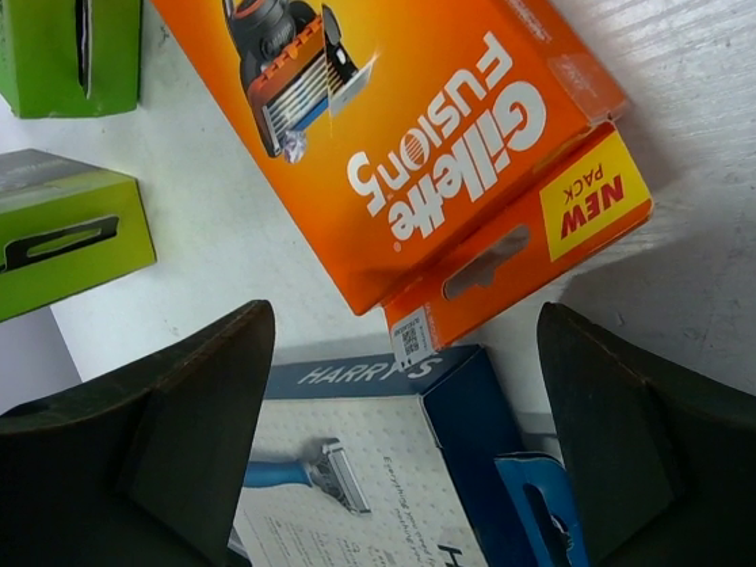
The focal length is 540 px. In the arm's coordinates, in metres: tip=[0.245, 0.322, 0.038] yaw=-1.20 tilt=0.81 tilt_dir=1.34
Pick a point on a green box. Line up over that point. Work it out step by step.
Green box: pixel (61, 224)
Going straight down, the gripper lands at: (428, 286)
Offset right in the image ≈ -0.219 m
Offset up in the image ≈ -0.032 m (measured in the arm's xy plane; from this camera angle, the point appears above the landing spot)
Image right, in the arm's axes = (cos(yaw), sin(yaw)) = (cos(-1.20), sin(-1.20)) = (0.362, -0.932)
Image up, in the arm's axes = (-sin(yaw), cos(yaw)) = (0.932, 0.362)
Move = offset right × image right + offset up × image up = -0.219 × (0.362, -0.932) + (-0.032) × (0.932, 0.362) = (-0.109, 0.193) m
Target = tip + move = (0.245, 0.322) + (-0.109, 0.193) = (0.136, 0.515) m
Distance to move = √((-0.109)² + 0.193²) = 0.222 m
Lined up before the move (within 0.02 m)? 0.222 ≥ 0.02, so no
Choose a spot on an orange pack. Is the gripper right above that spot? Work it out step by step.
Orange pack: pixel (404, 86)
Going straight down, the gripper lands at: (428, 286)
Offset right in the image ≈ -0.006 m
Offset up in the image ≈ 0.058 m
Image right, in the arm's axes = (cos(yaw), sin(yaw)) = (cos(-1.20), sin(-1.20)) = (0.362, -0.932)
Image up, in the arm's axes = (-sin(yaw), cos(yaw)) = (0.932, 0.362)
Move = offset right × image right + offset up × image up = -0.006 × (0.362, -0.932) + 0.058 × (0.932, 0.362) = (0.052, 0.027) m
Target = tip + move = (0.245, 0.322) + (0.052, 0.027) = (0.297, 0.349) m
Distance to move = √(0.052² + 0.027²) = 0.059 m
Lined up (within 0.02 m)? 0.059 ≥ 0.02, so no
